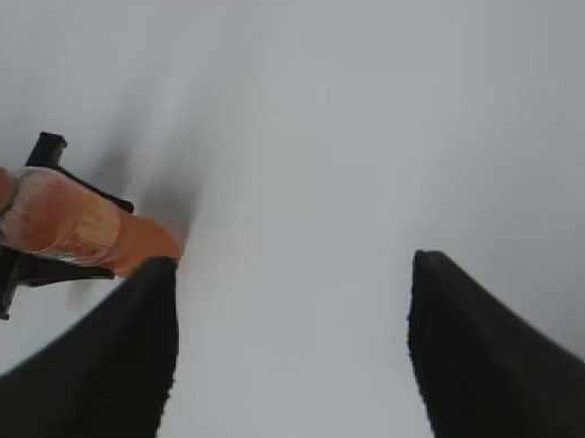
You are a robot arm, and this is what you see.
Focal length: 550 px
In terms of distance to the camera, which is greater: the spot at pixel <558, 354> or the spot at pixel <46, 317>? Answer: the spot at pixel <46, 317>
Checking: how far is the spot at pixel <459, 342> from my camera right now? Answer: about 9.1cm
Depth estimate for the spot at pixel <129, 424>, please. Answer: about 9.2cm
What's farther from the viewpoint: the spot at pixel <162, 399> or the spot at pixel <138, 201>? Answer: the spot at pixel <138, 201>
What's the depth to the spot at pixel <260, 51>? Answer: about 57.5cm
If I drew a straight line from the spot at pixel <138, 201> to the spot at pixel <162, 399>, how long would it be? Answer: about 47.8cm
